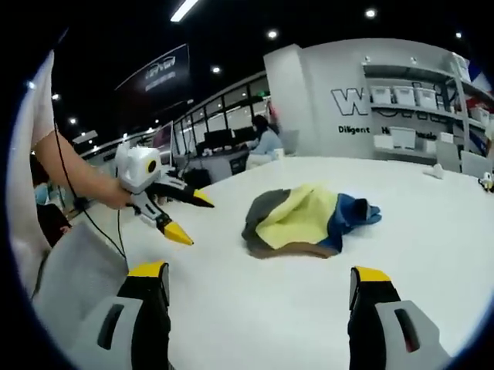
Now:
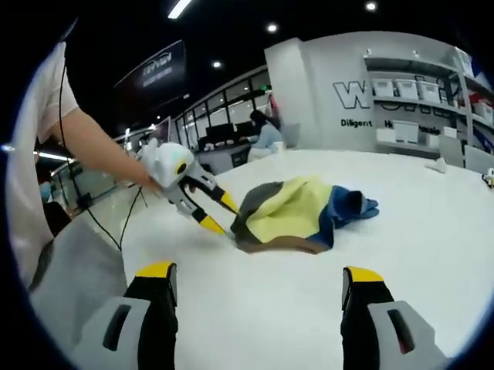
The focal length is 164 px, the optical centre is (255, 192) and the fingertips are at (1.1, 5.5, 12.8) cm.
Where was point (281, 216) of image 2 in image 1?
[290, 222]
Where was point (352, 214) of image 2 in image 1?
[358, 220]
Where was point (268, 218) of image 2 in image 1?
[277, 225]
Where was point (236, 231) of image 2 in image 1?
[247, 238]
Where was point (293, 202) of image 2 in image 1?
[301, 209]
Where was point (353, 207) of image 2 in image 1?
[359, 214]
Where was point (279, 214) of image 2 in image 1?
[288, 221]
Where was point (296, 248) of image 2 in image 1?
[307, 253]
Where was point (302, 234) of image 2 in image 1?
[312, 240]
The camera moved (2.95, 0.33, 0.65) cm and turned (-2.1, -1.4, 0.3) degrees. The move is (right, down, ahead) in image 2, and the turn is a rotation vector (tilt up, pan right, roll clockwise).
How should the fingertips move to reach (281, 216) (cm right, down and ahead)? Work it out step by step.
In image 1: (290, 222)
Lens distortion: too large to triangulate
Depth: about 35.2 cm
Right of the camera = (x - centre x) * depth / focal length = (281 - 255) * 35.2 / 164 = 5.6 cm
Down from the camera = (y - centre y) * depth / focal length = (216 - 192) * 35.2 / 164 = 5.2 cm
From the fingertips = (right, down, depth) - fingertips = (5.6, 5.2, 35.2) - (1.1, 5.5, 12.8) = (4.5, -0.3, 22.4) cm
Between the fingers? no
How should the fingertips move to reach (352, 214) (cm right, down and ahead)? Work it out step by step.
In image 1: (358, 220)
Lens distortion: too large to triangulate
Depth: about 26.0 cm
Right of the camera: about 17.6 cm
Down from the camera: about 4.1 cm
From the fingertips = (right, down, depth) - fingertips = (17.6, 4.1, 26.0) - (1.1, 5.5, 12.8) = (16.5, -1.4, 13.2) cm
Between the fingers? no
